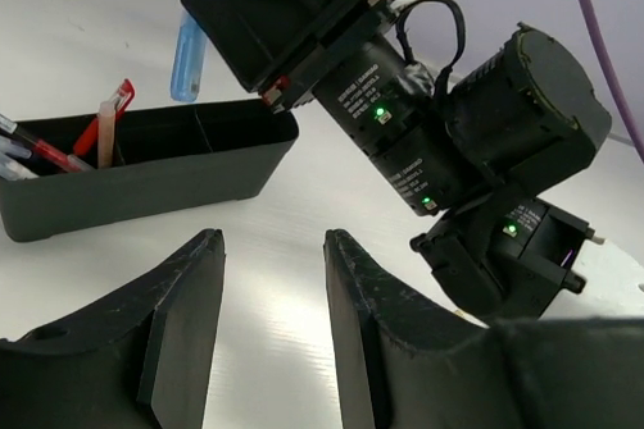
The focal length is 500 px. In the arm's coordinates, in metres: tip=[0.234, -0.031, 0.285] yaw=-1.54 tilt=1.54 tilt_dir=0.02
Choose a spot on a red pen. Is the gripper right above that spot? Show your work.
Red pen: at (125, 92)
Where the gripper would land: (153, 425)
Gap right in the picture ≈ -0.067 m
Gap up in the picture ≈ 0.196 m
Picture right, in the arm's axes = (cos(yaw), sin(yaw)) = (cos(-1.54), sin(-1.54)) = (0.031, -1.000)
Picture up, in the arm's axes = (-sin(yaw), cos(yaw)) = (1.000, 0.031)
Move = gap right × picture right + gap up × picture up = -0.067 × (0.031, -1.000) + 0.196 × (1.000, 0.031) = (0.194, 0.073) m
Target = tip + move = (0.234, -0.031) + (0.194, 0.073) = (0.428, 0.042) m
Length of the move = √(0.194² + 0.073²) = 0.207 m
Lined up (within 0.02 m)? 0.207 ≥ 0.02, so no
